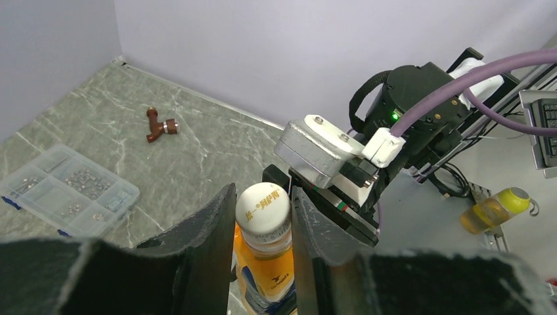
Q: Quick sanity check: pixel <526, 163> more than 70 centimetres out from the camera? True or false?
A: True.
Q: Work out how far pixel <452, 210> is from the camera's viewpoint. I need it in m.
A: Around 0.860 metres.
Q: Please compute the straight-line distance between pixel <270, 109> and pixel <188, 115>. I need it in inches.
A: Around 9.9 inches.
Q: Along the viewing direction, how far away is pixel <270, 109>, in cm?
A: Around 88.7 centimetres.
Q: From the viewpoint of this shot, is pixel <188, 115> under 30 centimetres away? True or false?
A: False.
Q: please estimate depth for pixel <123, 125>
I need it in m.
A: Around 0.706 metres.
